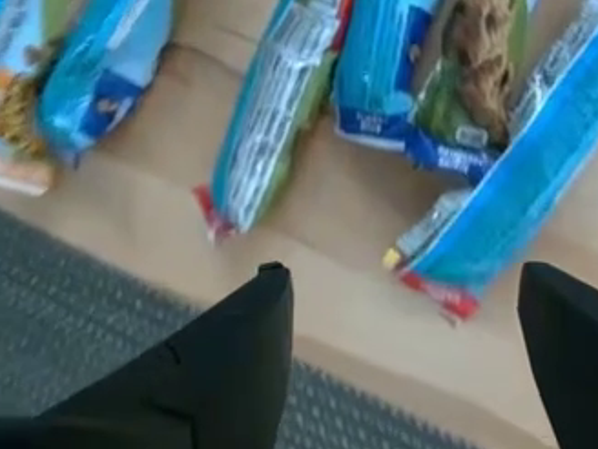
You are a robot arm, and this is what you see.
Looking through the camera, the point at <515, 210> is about 197 millimetres away.
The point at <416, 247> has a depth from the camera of 209 millimetres.
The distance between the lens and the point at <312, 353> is 247 millimetres.
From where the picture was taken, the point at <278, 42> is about 215 millimetres away.
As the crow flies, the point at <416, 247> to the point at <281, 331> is 124 millimetres.
